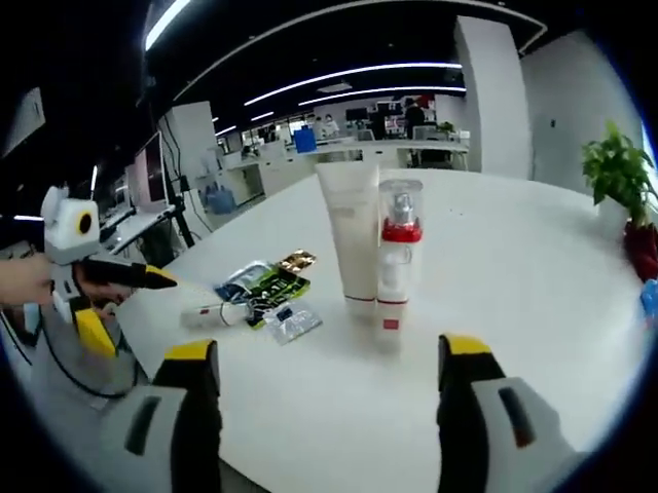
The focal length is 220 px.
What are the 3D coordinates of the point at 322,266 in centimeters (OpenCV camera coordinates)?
(-0.8, 3.7, 37.8)

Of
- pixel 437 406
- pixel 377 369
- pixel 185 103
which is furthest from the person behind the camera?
pixel 185 103

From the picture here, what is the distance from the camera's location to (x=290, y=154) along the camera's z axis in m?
2.78

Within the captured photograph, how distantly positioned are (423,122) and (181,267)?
4.10 metres

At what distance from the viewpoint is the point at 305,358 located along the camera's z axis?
0.22m

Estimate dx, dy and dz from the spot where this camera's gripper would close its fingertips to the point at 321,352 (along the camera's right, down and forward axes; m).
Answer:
(-0.018, 0.068, 0.098)

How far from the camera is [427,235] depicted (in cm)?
40.9

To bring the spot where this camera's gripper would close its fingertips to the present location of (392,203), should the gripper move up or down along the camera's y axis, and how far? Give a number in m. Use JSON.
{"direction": "up", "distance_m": 0.091}

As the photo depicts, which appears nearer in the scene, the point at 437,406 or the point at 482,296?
the point at 437,406

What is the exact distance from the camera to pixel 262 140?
16.122 feet

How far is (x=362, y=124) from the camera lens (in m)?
4.23

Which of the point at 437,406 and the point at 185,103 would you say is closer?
the point at 437,406

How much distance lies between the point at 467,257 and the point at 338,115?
5.64 metres

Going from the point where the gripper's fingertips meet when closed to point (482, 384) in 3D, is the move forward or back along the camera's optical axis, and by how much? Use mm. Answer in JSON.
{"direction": "back", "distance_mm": 81}

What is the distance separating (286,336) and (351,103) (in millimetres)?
5789

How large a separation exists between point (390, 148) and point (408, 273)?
229.7 centimetres

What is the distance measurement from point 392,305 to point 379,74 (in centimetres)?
588.6

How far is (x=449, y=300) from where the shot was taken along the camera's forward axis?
25.4cm

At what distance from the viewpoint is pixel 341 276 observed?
0.25 meters

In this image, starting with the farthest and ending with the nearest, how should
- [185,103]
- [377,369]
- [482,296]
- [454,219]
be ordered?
[185,103] > [454,219] > [482,296] > [377,369]

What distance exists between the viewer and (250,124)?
4.81 metres

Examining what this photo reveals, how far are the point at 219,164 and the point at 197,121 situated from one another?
1391mm

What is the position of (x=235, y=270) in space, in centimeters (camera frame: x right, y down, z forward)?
(-18.5, 5.2, 41.1)

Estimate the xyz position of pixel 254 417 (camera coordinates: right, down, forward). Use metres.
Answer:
(-0.073, 0.175, 0.157)

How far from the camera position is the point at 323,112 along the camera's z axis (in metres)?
4.90

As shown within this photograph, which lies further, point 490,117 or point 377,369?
point 490,117

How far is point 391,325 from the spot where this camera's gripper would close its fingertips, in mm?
77
